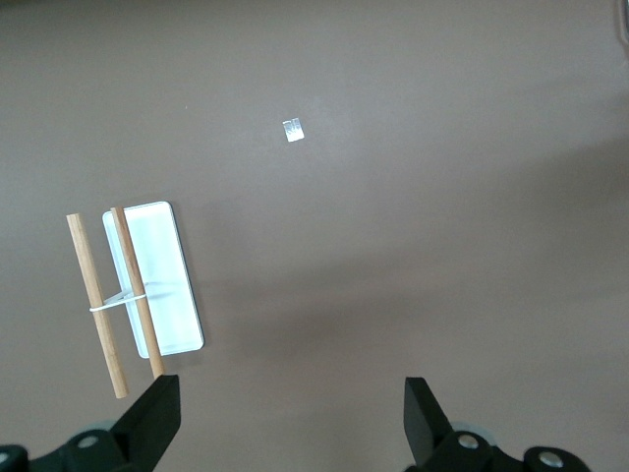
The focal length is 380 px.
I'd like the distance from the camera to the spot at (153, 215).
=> 58.0 centimetres.
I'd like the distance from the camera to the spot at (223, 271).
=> 59.3 centimetres.
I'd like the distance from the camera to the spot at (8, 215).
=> 58.7 centimetres.
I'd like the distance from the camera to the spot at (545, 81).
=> 54.4 centimetres.
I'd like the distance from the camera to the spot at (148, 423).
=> 12.2 centimetres.
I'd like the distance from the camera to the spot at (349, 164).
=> 56.6 centimetres.
